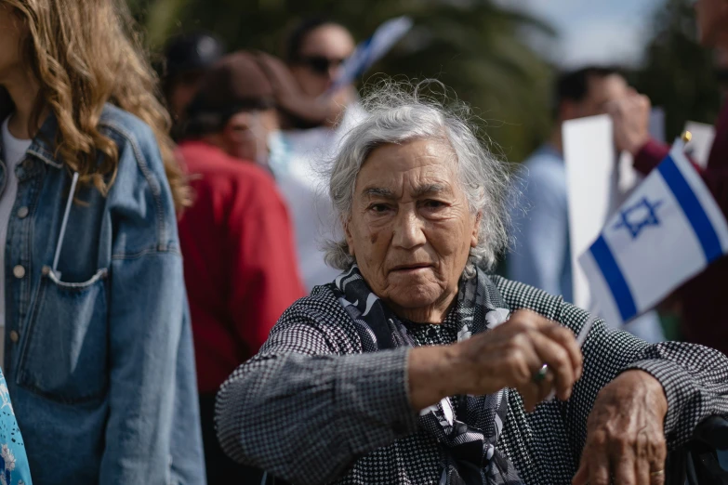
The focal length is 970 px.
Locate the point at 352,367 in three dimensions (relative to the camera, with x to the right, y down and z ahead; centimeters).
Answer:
(-2, 26, 202)

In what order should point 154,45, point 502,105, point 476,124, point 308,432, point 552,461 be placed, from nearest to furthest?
1. point 308,432
2. point 552,461
3. point 476,124
4. point 154,45
5. point 502,105

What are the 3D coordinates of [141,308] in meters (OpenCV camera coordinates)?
(-0.63, 0.19, 2.72)

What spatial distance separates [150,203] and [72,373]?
0.54 meters

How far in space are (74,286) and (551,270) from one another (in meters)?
2.82

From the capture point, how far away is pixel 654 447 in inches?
85.0

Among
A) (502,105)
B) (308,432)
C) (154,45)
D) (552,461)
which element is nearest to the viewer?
(308,432)

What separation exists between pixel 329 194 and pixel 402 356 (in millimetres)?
842

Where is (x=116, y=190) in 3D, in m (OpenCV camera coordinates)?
(-0.71, -0.15, 2.77)

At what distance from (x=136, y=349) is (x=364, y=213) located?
758 millimetres

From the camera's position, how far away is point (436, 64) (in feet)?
39.5

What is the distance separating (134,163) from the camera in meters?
2.83

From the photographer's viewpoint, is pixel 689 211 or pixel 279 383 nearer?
pixel 279 383

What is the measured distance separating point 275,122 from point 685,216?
1.91 metres

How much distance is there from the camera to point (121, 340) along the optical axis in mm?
2727

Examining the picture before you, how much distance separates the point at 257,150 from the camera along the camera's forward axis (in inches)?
176

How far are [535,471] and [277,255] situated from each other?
1635 mm

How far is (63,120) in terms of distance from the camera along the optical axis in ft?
9.08

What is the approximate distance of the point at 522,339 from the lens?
1.92m

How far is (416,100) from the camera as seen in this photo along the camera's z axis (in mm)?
2732

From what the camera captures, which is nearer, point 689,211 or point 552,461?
point 552,461

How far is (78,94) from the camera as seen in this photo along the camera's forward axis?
2.84 metres
